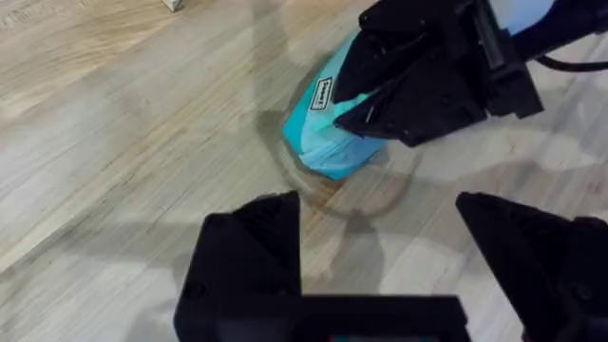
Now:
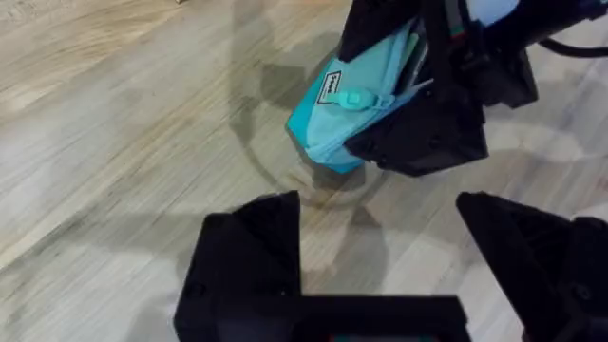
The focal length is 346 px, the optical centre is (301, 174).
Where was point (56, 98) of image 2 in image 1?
[50, 106]
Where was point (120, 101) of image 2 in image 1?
[114, 109]
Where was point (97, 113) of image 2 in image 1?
[91, 121]
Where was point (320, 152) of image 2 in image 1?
[315, 158]
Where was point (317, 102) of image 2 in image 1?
[310, 108]
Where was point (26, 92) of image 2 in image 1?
[19, 101]
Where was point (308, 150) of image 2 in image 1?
[302, 156]
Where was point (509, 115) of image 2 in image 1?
[502, 123]
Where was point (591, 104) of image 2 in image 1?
[579, 109]
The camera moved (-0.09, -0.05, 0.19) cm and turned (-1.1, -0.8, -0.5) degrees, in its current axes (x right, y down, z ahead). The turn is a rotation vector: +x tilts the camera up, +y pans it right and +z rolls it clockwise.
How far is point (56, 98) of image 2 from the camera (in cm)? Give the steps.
In image 1: (50, 106)
Lens distortion: small
With the camera's turn undone = (50, 106) rotated by (1.1, 0.8, 0.5) degrees = (57, 98)
Disparity in x = 57 - 56 = 1 px, too small to triangulate
Depth by eye ≈ 28.4 cm
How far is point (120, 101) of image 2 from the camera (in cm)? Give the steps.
In image 1: (114, 109)
Lens distortion: small
With the camera's turn undone = (114, 109) rotated by (1.1, 0.8, 0.5) degrees = (120, 101)
Disparity in x = 120 - 120 = 0 px, too small to triangulate
Depth by eye ≈ 29.8 cm
